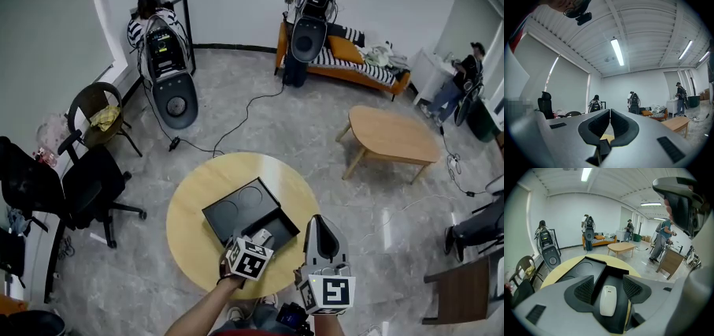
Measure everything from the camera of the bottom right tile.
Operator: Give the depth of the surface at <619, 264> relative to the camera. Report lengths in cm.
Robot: approx. 34.8 cm
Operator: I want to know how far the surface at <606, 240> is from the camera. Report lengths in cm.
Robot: approx. 255.3 cm
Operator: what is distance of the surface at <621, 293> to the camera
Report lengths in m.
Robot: approx. 0.179 m
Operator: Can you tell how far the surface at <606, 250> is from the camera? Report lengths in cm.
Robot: approx. 224.2 cm
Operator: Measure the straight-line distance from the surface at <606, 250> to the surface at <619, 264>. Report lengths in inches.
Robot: approx. 75.1 in
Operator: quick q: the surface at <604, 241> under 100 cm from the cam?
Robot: no
